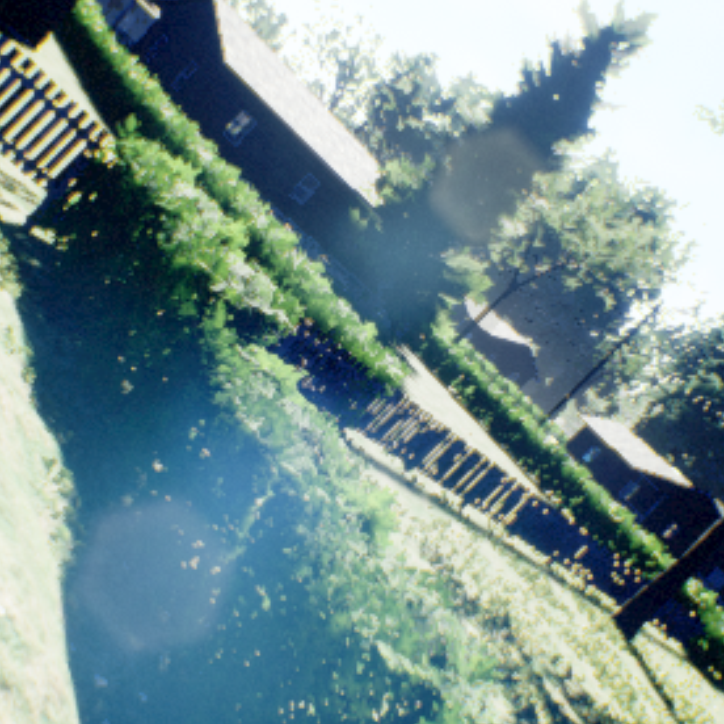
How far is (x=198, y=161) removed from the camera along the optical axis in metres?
25.1

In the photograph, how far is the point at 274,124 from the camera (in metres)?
40.4

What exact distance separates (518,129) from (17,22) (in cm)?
2357

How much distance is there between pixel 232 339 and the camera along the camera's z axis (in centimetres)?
766

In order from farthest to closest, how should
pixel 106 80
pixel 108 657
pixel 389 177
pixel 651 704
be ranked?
pixel 389 177
pixel 106 80
pixel 651 704
pixel 108 657

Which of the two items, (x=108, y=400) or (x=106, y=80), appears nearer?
(x=108, y=400)

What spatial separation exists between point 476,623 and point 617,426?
228 feet

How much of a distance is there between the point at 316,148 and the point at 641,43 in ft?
56.2

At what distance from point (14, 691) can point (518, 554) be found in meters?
18.9

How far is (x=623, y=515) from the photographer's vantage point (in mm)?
39792

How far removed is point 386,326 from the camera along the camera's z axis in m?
51.1

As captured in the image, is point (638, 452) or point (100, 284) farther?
point (638, 452)

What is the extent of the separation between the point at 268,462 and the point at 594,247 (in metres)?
69.8

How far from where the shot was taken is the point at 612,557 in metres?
25.6

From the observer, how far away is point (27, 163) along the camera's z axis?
37.9ft

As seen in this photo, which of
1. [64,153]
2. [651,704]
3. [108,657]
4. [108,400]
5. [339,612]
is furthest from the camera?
[651,704]

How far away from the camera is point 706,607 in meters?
35.2

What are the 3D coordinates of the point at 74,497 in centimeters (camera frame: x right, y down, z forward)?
(-220, 103, 638)

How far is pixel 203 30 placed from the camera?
40851 mm

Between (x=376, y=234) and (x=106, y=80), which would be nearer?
(x=106, y=80)

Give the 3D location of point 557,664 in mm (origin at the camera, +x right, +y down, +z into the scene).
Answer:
(3489, 5430, 15189)

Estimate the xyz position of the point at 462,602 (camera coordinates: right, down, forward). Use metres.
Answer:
(1.64, 3.93, 13.86)

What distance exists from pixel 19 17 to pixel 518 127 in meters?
23.4
